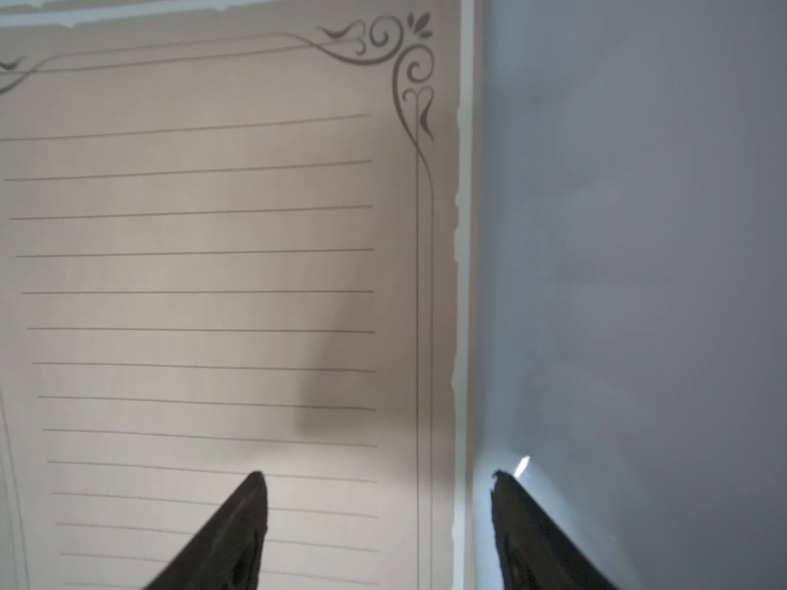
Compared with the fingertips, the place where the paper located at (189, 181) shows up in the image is higher.
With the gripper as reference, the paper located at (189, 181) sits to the left.
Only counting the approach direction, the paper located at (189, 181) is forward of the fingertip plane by 4.6 cm.
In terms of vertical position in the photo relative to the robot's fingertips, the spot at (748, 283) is further up.
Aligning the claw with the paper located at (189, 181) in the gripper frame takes 6.1 cm left and 7.1 cm up.
